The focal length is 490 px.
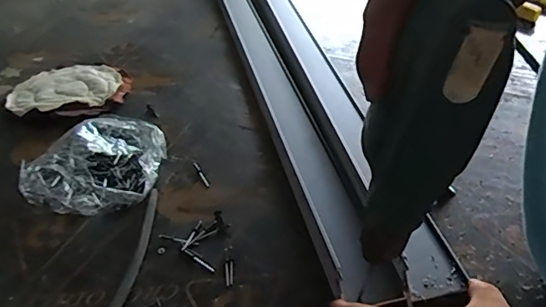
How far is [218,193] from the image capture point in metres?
0.488

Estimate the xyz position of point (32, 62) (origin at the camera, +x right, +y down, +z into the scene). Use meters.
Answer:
(-0.364, -0.138, 0.738)

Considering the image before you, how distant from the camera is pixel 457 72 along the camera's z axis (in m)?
0.202

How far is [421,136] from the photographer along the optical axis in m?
0.230

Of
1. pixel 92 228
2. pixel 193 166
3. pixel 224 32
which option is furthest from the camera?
pixel 224 32

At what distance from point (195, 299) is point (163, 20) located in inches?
23.51

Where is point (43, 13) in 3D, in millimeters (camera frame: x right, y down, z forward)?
(-420, -256, 895)

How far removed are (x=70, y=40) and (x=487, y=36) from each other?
29.62 inches

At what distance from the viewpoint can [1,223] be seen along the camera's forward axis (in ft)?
1.546

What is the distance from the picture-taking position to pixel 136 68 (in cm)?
70.8

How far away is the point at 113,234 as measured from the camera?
0.454m

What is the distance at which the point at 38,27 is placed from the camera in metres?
0.850

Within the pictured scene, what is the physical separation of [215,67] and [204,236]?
0.331m

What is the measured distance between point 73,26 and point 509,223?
29.53 inches

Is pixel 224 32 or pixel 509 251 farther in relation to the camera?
pixel 224 32

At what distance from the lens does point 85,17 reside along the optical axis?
0.877m

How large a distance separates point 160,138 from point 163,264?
0.494 ft

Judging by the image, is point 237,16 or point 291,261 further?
point 237,16

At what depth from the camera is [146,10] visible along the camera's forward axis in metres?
0.888

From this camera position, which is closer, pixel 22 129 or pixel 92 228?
pixel 92 228

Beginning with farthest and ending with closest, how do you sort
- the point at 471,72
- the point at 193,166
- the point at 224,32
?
the point at 224,32 → the point at 193,166 → the point at 471,72

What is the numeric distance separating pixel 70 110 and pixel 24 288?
26.1 centimetres

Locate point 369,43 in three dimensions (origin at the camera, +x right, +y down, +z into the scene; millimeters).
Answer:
(47, -53, 238)
